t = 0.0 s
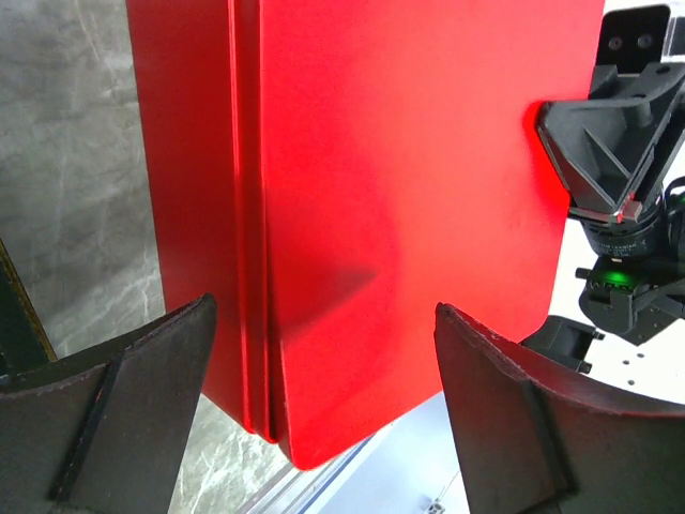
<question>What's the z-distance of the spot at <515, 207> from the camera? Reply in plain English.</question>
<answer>21.3 cm from the camera.</answer>
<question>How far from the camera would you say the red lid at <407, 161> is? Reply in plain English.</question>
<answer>I'd estimate 15.4 cm.</answer>
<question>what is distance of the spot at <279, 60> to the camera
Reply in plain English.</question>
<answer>It's about 11.0 cm away.</answer>
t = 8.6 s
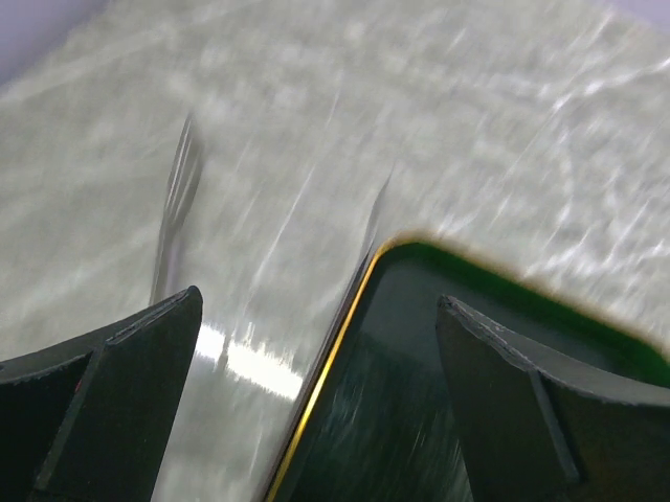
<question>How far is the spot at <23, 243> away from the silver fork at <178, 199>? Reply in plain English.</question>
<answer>Straight line: 8.0 cm.</answer>
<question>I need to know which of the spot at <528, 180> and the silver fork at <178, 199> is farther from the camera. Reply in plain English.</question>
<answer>It would be the spot at <528, 180>.</answer>
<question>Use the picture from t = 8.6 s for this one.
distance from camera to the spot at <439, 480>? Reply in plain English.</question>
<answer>I'd say 19.5 cm.</answer>
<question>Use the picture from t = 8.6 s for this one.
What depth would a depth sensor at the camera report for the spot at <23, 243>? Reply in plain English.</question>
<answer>It's roughly 20.9 cm from the lens.</answer>
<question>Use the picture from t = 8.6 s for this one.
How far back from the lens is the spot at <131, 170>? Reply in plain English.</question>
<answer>About 23.5 cm from the camera.</answer>
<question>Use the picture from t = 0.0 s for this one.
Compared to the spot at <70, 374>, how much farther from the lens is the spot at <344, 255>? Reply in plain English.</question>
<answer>Roughly 6.9 cm.</answer>
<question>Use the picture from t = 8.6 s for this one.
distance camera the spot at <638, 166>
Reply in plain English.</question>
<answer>The spot at <638, 166> sits about 30.3 cm away.</answer>
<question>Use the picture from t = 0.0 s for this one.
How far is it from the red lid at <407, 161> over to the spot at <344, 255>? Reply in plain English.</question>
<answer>4.3 cm or so.</answer>
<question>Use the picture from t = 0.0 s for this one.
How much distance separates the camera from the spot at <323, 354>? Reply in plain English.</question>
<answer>The depth is 15.3 cm.</answer>
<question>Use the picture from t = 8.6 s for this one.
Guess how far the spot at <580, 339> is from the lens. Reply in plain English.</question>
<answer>I'd estimate 23.5 cm.</answer>
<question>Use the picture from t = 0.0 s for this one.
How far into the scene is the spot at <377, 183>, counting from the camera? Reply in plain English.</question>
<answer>Depth: 14.8 cm.</answer>
